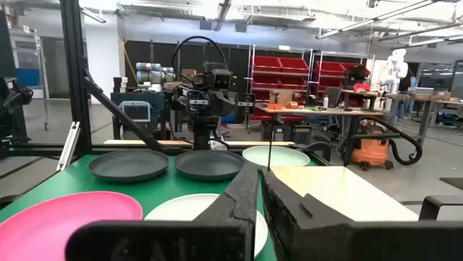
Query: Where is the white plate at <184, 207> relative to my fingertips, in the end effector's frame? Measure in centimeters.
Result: 9.8 cm left; 21.8 cm down; 24.6 cm forward.
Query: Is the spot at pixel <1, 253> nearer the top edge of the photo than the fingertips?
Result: No.
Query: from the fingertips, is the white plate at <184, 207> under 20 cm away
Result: No.
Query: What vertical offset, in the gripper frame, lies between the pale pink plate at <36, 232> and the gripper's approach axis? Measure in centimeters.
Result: 20.1 cm down.
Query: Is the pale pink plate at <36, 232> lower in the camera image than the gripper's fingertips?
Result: Yes.
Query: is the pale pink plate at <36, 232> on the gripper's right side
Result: No.
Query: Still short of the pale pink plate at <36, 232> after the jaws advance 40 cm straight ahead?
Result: No.
